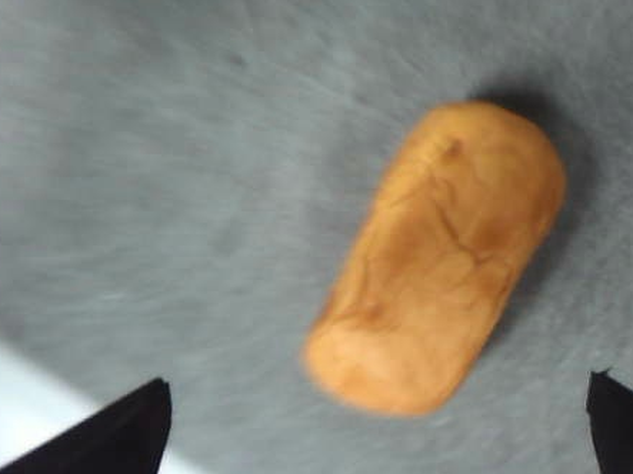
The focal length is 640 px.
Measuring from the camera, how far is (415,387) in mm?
168

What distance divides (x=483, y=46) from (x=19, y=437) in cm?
23.7

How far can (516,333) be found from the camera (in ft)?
0.658

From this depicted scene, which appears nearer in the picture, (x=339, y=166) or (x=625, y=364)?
(x=625, y=364)

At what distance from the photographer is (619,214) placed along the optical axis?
187 mm

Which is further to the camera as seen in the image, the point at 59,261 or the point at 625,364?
the point at 59,261

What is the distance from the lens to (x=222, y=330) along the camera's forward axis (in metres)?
0.240

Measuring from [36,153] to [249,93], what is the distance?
94 mm

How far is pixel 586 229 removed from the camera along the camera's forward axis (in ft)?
0.627

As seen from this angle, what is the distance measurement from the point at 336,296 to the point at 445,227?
0.037m

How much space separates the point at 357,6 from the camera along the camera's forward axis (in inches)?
8.44

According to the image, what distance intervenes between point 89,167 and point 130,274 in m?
0.044

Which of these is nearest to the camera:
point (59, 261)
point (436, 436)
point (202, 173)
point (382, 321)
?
point (382, 321)

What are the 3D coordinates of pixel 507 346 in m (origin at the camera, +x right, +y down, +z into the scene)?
(0.061, 0.035, 0.202)

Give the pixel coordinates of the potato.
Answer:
(437, 260)

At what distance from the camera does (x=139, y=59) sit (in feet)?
0.807

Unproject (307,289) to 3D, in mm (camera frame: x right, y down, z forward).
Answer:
(-3, 18, 226)

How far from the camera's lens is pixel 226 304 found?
23.9cm
